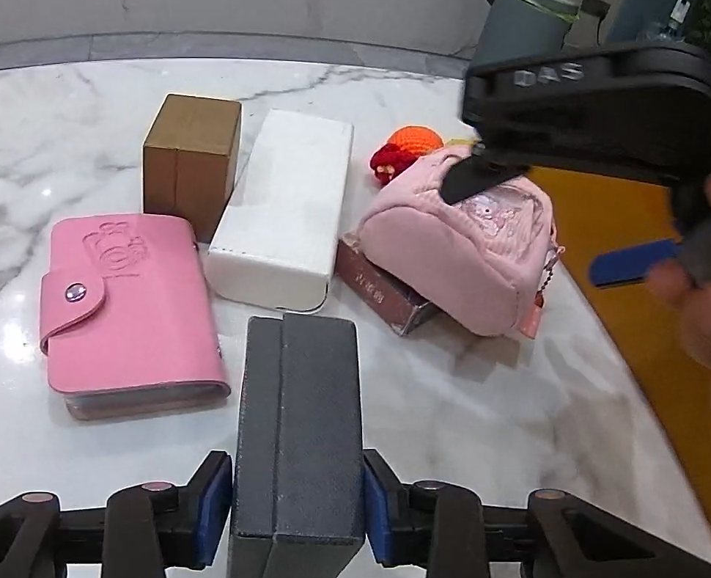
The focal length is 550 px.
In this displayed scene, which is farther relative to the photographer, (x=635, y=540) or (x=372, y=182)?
(x=372, y=182)

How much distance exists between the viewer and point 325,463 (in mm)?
131

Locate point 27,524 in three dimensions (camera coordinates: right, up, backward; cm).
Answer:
(-5.5, -3.9, -7.4)

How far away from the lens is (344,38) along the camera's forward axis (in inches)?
61.07

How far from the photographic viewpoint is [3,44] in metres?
1.182

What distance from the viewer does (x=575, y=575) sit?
0.067m

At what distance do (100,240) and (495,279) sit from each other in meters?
0.189

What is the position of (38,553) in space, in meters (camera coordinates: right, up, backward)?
(-0.049, -0.040, -0.068)

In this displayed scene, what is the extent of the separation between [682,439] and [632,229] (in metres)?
0.122

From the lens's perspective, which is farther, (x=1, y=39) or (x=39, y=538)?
(x=1, y=39)

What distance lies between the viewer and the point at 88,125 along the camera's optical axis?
328 mm

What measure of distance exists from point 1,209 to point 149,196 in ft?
0.293

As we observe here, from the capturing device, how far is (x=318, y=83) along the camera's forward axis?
436 millimetres

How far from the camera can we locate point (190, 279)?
0.819 feet

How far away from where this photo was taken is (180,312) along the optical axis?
0.774 feet

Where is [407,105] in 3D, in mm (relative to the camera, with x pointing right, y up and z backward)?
(45, 154, -446)

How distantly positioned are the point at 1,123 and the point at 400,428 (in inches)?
12.90

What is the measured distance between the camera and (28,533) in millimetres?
71

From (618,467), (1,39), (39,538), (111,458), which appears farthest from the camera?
(1,39)

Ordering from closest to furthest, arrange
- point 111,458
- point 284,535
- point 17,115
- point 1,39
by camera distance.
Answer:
point 284,535, point 111,458, point 17,115, point 1,39

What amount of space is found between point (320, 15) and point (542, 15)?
62.8cm

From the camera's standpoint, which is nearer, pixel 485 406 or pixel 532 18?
pixel 485 406

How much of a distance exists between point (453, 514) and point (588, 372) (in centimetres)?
22.3
